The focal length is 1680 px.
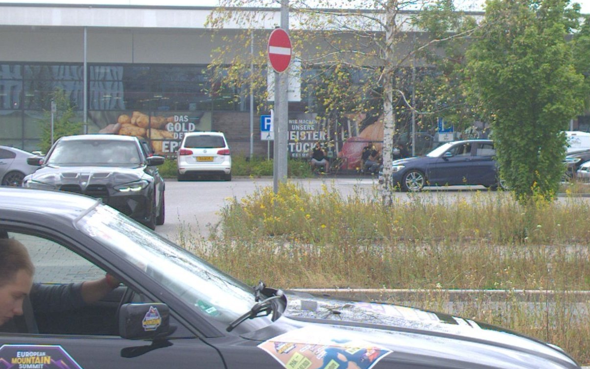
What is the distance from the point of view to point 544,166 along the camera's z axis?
96.6 feet

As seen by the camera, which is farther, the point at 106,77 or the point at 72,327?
the point at 106,77

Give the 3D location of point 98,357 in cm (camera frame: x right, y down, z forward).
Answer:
(-67, 59, 577)

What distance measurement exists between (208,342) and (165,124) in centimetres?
6357

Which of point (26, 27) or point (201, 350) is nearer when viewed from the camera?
point (201, 350)

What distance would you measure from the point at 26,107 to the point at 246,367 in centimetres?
6384

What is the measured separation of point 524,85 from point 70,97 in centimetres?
4228

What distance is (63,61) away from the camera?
6871 cm

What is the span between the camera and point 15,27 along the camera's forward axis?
6688 centimetres

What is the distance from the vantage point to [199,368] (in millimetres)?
5711

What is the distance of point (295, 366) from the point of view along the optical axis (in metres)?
5.84

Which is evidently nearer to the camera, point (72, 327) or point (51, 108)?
point (72, 327)

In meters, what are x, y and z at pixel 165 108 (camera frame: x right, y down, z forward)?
(-5.31, -3.11, 69.23)

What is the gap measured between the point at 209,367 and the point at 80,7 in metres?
59.4

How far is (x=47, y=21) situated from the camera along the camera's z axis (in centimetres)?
6414

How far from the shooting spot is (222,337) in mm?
5938

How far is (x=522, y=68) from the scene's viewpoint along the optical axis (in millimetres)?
29196

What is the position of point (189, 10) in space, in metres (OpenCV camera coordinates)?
(-4.04, -6.66, 64.66)

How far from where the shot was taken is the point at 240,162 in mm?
57839

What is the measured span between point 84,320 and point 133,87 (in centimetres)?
6372

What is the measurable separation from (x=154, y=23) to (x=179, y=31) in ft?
8.65
